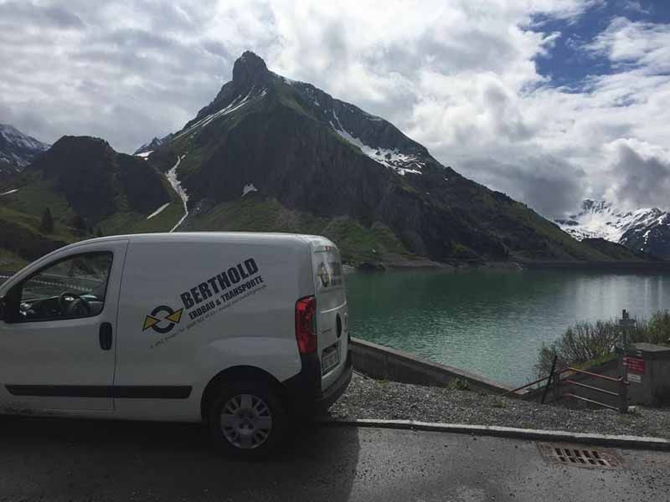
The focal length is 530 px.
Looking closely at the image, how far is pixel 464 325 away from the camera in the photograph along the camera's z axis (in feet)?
216

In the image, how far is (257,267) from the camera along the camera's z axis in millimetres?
6289

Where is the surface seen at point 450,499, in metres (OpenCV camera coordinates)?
(1.18, 2.52, 5.34)

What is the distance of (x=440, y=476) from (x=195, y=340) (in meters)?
3.22

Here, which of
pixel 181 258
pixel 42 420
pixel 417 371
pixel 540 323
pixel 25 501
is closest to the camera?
pixel 25 501

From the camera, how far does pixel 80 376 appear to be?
653 cm

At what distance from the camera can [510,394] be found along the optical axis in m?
16.2

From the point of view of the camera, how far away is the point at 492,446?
22.2 feet

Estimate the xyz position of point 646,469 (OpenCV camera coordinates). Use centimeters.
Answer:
(363, 255, 612)

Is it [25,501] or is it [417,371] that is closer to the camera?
[25,501]

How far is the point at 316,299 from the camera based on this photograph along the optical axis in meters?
6.23

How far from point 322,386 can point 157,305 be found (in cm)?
220

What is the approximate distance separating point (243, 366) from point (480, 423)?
147 inches

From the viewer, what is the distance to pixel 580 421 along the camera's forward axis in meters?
8.09

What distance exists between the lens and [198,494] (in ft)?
17.8

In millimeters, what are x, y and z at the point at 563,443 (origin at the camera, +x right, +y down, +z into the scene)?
(3014, 2550, 6941)

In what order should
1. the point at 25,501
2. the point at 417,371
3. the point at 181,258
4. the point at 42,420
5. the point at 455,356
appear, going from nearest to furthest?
the point at 25,501, the point at 181,258, the point at 42,420, the point at 417,371, the point at 455,356

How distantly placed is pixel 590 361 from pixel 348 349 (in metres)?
19.6

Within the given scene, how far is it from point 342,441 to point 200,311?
255 centimetres

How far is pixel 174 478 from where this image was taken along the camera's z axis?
579 centimetres

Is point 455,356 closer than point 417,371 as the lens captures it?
No

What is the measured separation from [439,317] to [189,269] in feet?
223

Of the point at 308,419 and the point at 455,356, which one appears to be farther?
the point at 455,356
